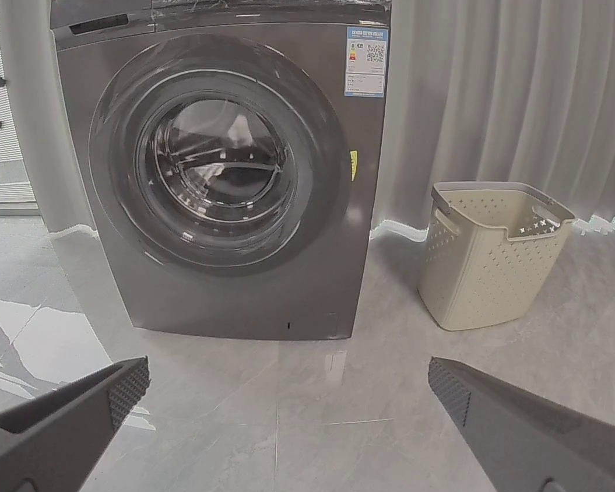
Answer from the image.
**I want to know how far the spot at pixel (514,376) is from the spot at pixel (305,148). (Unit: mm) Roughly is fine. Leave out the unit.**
760

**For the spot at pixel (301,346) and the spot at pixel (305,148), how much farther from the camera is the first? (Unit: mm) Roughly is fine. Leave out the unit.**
272

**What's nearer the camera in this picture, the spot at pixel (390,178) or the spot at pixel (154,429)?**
spot at pixel (154,429)

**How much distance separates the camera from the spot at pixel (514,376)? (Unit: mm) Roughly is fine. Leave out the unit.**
676

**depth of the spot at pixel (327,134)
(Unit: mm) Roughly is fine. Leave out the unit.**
485

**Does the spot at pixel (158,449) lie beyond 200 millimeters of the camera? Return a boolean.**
True

